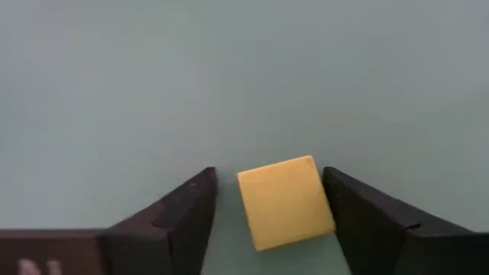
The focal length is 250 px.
In this image, is the yellow block at pixel [284, 202] less than 6 centimetres from the tips of the fingers? (Y/N) -> Y
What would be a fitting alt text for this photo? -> A small object sits between two dark gripper fingers above a plain gray surface.
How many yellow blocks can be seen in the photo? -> One
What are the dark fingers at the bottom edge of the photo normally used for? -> Gripping and holding objects
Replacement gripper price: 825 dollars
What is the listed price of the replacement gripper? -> The replacement gripper is listed at 825 dollars.
